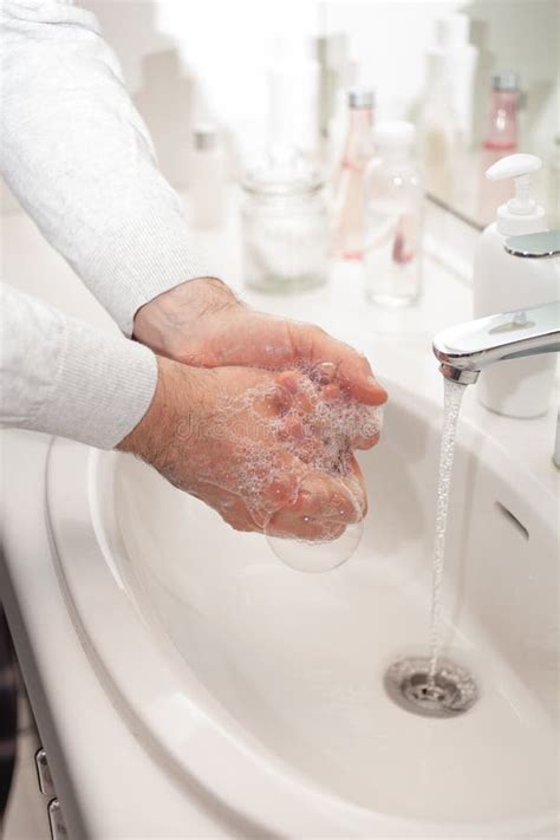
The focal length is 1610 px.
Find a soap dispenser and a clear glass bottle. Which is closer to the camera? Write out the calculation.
Soap dispenser: at (515, 293), depth: about 110.1 cm
Clear glass bottle: at (392, 219), depth: about 134.3 cm
Depths: 110.1 < 134.3
Closer: soap dispenser
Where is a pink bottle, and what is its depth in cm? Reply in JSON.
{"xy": [352, 177], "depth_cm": 143.5}
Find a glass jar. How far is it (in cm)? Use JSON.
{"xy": [284, 223], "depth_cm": 138.9}
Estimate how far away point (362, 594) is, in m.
1.199
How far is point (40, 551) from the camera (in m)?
1.076
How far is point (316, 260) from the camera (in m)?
1.399
